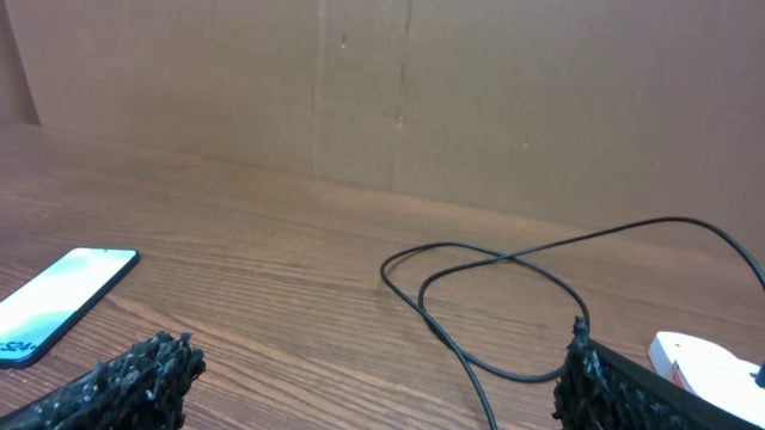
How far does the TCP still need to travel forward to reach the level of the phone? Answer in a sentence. Only counting the approach direction, the phone is forward of the fingertip plane by 0.203 m.
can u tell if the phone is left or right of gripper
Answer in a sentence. In the photo, the phone is found to the left of the gripper.
